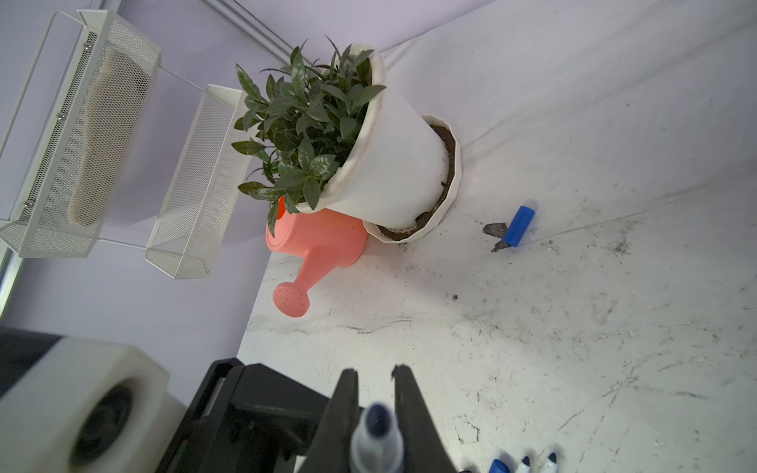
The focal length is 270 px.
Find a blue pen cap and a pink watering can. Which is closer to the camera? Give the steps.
Blue pen cap: at (521, 220), depth ≈ 23.7 cm
Pink watering can: at (324, 237), depth ≈ 35.2 cm
Compare the depths: 23.7 < 35.2
Closer: blue pen cap
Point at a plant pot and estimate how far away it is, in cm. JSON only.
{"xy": [382, 188], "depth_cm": 25.8}
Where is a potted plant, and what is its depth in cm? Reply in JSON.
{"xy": [348, 150], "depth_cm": 22.9}
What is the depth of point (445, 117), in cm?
34.5
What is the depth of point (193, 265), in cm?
46.8
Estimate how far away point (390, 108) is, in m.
0.234
